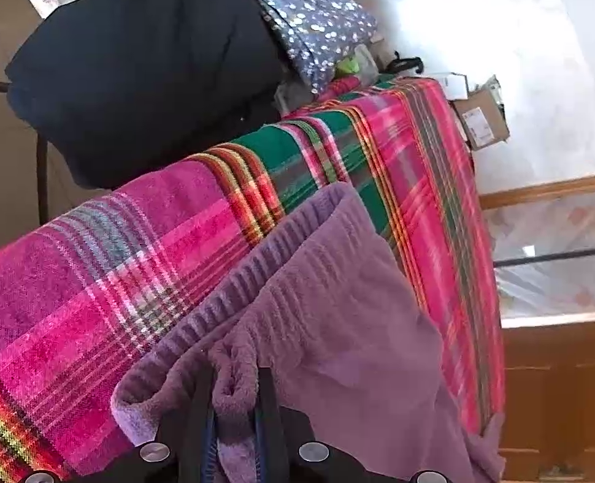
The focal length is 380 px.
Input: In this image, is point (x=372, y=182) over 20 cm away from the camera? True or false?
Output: true
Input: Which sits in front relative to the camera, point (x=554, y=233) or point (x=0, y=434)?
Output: Point (x=0, y=434) is closest.
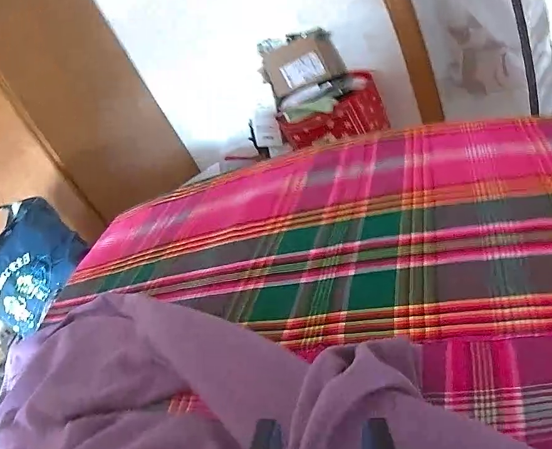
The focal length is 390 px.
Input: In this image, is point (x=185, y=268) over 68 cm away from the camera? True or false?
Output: false
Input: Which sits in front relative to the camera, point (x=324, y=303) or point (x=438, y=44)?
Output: Point (x=324, y=303) is closest.
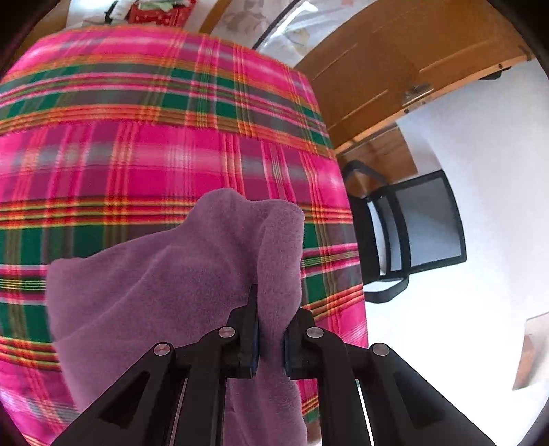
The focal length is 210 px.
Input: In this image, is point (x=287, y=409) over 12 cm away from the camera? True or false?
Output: false
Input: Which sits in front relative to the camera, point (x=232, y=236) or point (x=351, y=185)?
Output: Point (x=232, y=236) is closest.
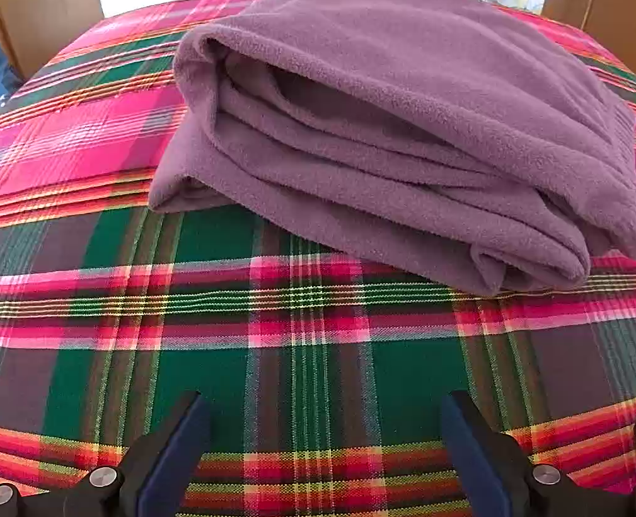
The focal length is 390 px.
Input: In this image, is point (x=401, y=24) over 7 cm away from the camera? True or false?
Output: true
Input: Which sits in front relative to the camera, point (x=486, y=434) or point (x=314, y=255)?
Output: Point (x=486, y=434) is closest.
